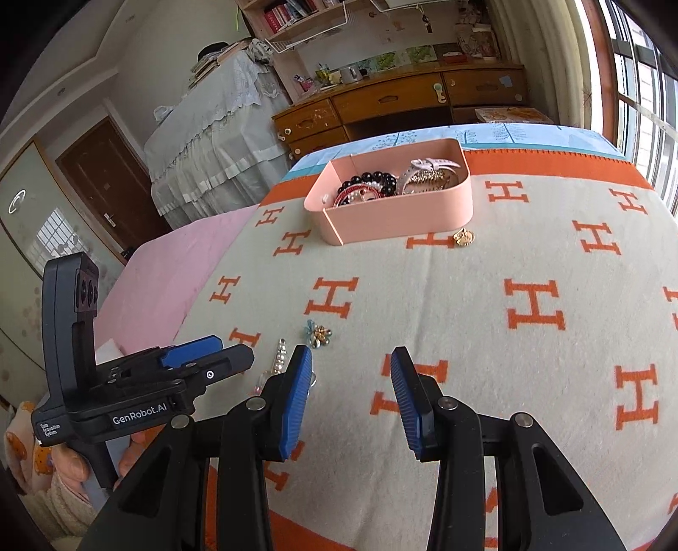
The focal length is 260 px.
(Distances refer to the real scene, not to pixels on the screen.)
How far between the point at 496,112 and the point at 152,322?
52.80 inches

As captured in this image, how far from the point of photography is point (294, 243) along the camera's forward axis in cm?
32.2

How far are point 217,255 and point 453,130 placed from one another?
69.4 cm

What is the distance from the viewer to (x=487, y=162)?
0.928 ft

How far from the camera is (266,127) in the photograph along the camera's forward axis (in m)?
1.17

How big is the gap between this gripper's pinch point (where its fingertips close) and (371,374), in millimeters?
57

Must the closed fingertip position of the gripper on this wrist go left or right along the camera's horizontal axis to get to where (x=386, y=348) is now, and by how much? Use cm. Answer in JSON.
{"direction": "right", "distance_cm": 2.5}

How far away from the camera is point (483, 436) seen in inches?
2.57

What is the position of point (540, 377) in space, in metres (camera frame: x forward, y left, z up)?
(0.128, -0.122, -0.055)

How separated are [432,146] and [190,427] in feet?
1.15

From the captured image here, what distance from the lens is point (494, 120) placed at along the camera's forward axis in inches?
22.92

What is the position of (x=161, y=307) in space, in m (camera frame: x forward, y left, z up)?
(0.685, 0.622, -0.053)

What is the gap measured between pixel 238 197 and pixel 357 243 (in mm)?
1490

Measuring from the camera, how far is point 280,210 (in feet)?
1.33

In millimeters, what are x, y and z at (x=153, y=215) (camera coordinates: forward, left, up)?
(2464, 2485, 955)

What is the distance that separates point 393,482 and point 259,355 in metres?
0.16

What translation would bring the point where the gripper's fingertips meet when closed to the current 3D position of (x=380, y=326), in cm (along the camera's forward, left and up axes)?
(7.2, -2.2, 1.0)

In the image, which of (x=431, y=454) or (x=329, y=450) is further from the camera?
(x=329, y=450)

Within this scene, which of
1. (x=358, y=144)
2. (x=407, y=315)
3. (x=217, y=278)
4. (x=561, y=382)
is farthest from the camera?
(x=358, y=144)

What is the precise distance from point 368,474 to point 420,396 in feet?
0.32

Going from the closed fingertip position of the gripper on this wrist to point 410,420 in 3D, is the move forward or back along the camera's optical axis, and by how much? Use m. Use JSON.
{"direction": "back", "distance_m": 0.051}

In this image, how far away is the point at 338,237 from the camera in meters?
0.27

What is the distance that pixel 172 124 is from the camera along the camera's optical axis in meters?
1.30

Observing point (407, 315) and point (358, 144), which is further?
point (358, 144)

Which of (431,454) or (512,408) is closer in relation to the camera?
(431,454)

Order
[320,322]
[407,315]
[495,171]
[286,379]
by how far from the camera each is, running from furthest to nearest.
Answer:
[495,171] > [320,322] > [407,315] > [286,379]

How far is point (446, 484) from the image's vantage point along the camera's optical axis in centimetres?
4.6
